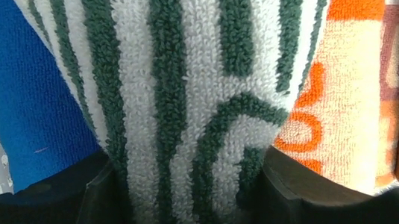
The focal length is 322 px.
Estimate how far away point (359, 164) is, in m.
0.180
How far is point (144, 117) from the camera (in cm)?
7.9
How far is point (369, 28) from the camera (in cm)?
17.5
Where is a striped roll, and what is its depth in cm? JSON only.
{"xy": [177, 67], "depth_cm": 7.4}
